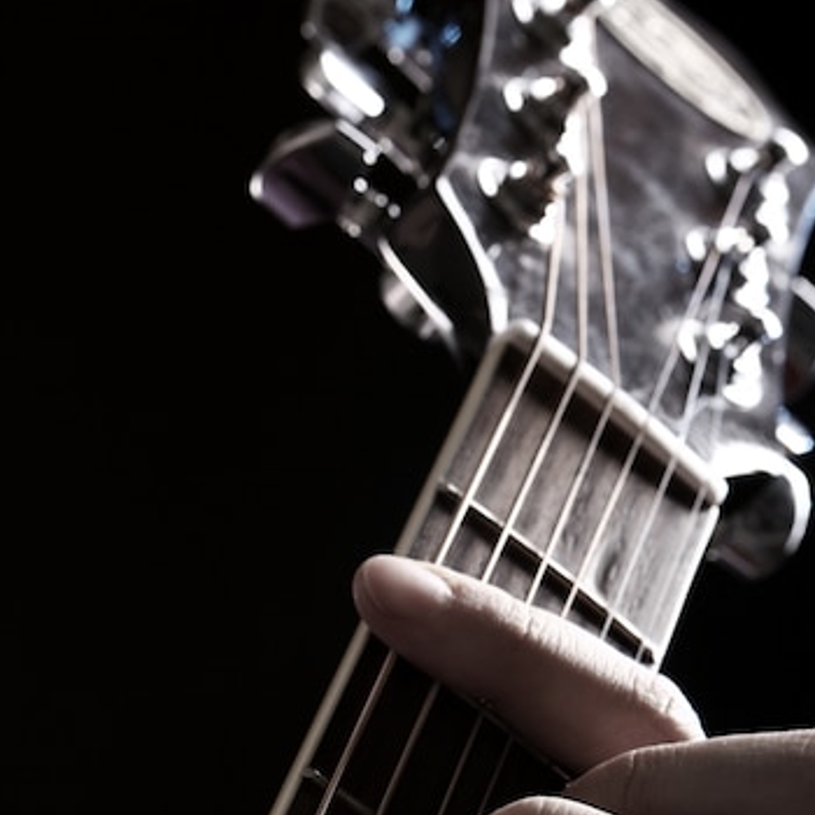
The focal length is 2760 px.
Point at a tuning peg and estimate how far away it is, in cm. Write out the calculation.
Position in the image: (331, 180)
Opposite edges: (257, 171), (406, 189)
Apparent size = sqrt((406 - 257)^2 + (189 - 171)^2) = 150 px
Actual size: about 2.4 cm
Depth = focal length * actual size / apparent size = 2760 * 2.4 / 150 = 44.2 cm
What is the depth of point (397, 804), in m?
0.383
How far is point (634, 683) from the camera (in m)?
0.388
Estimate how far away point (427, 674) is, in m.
0.388
